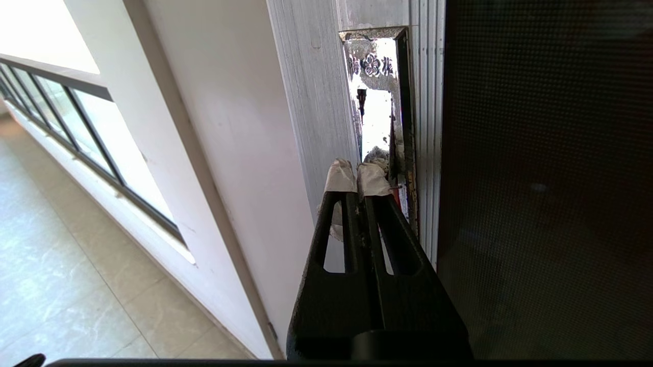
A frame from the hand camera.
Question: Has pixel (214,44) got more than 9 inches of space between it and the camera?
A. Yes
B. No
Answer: A.

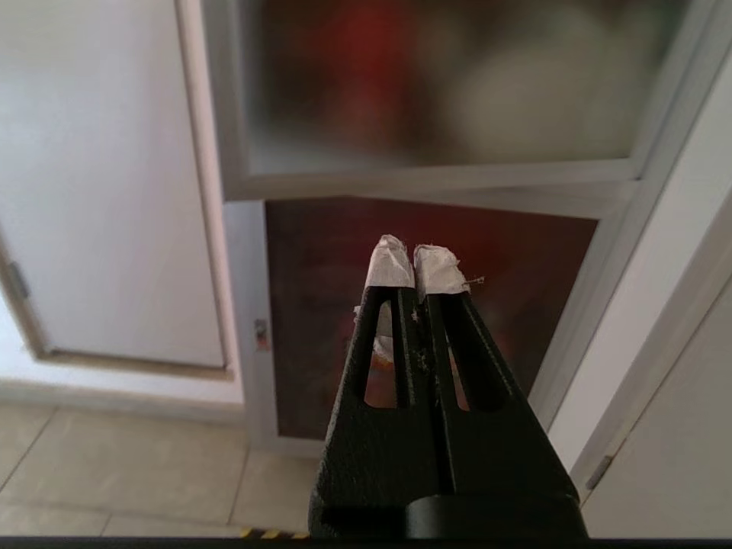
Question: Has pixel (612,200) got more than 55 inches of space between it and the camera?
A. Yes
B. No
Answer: B.

